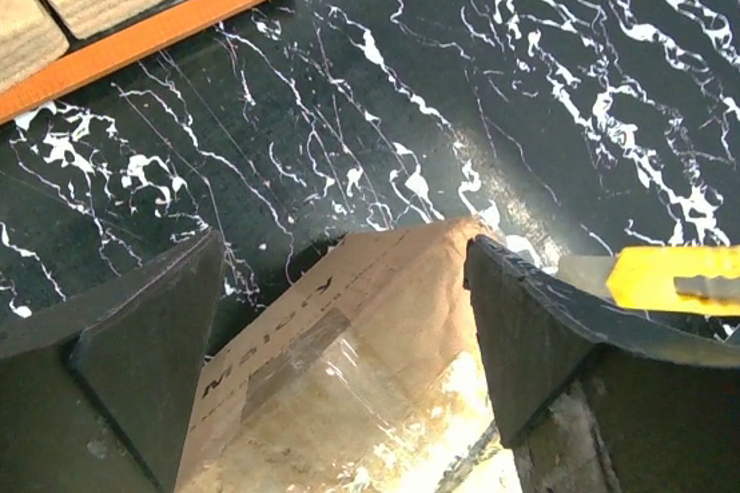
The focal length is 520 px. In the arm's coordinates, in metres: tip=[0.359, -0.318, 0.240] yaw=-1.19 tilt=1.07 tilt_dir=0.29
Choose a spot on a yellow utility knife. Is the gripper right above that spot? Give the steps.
Yellow utility knife: at (725, 282)
Going straight down, the gripper lands at: (290, 265)
Error right in the picture ≈ 0.103 m
Error up in the picture ≈ -0.010 m
Picture right, in the arm's axes = (cos(yaw), sin(yaw)) = (cos(-1.19), sin(-1.19)) = (0.372, -0.928)
Picture up, in the arm's axes = (-sin(yaw), cos(yaw)) = (0.928, 0.372)
Move = error right × picture right + error up × picture up = 0.103 × (0.372, -0.928) + (-0.010) × (0.928, 0.372) = (0.029, -0.099) m
New position = tip + move = (0.359, -0.318) + (0.029, -0.099) = (0.388, -0.417) m
Distance to move = √(0.029² + (-0.099)²) = 0.103 m
Lined up (within 0.02 m)? 0.103 ≥ 0.02, so no
